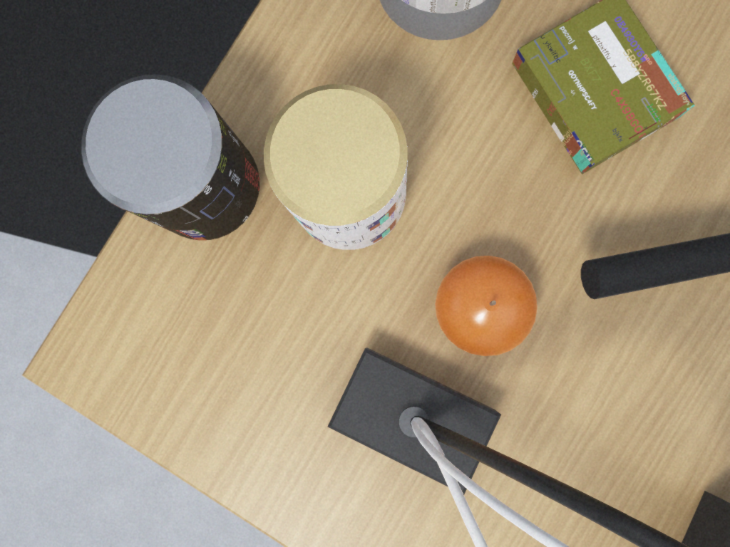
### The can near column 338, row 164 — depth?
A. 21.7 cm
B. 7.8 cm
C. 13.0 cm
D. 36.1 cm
D.

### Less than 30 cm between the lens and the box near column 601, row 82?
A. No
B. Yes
A.

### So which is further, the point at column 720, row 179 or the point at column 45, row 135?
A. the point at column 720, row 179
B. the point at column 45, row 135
B.

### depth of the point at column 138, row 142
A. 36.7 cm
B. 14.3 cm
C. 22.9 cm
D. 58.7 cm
A.

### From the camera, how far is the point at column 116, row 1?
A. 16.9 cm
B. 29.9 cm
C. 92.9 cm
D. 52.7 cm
C.

